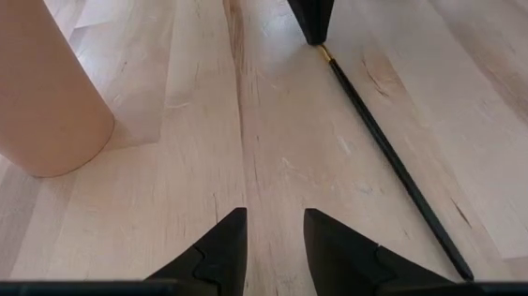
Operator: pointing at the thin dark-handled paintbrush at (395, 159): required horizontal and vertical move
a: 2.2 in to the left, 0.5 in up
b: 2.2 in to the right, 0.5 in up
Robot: b
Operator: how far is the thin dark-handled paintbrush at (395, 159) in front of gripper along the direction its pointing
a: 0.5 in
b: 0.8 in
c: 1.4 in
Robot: c
